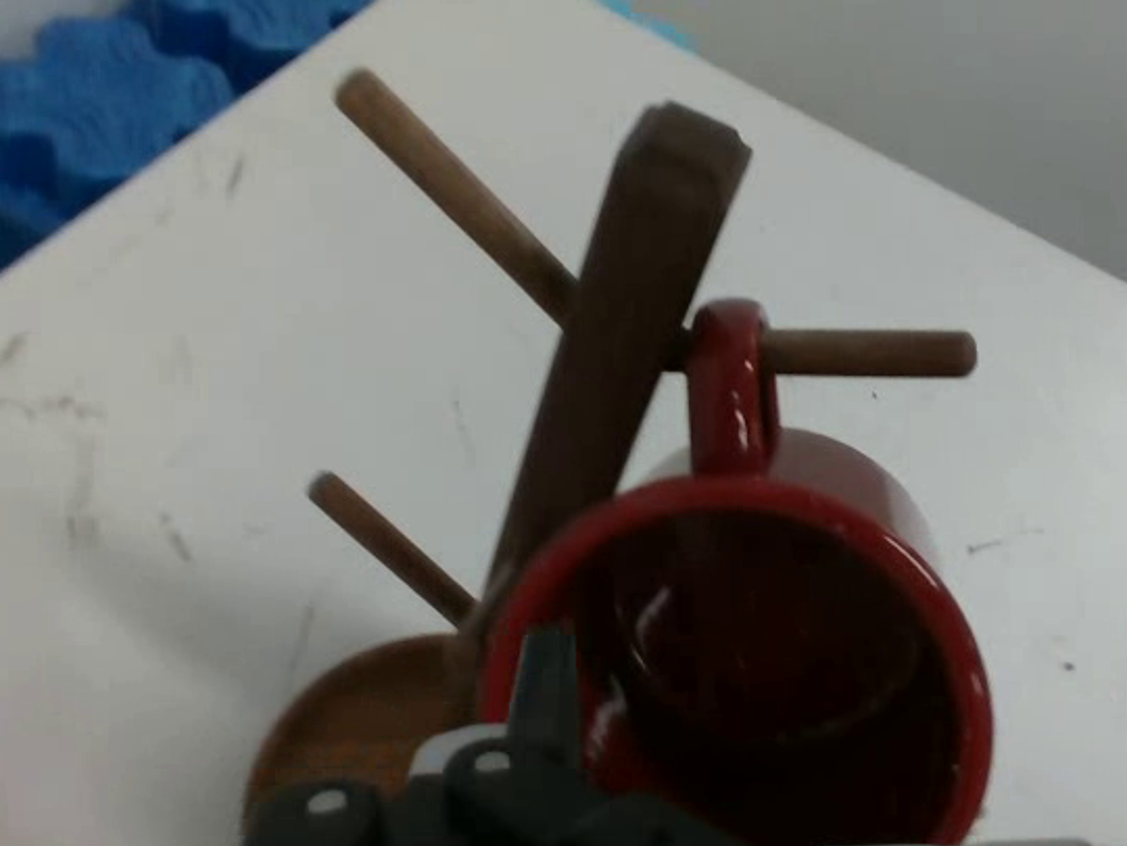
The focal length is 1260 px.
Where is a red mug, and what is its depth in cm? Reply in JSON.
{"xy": [783, 677], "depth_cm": 30.1}
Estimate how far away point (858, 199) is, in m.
0.747
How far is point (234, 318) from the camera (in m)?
0.562
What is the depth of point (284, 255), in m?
0.591
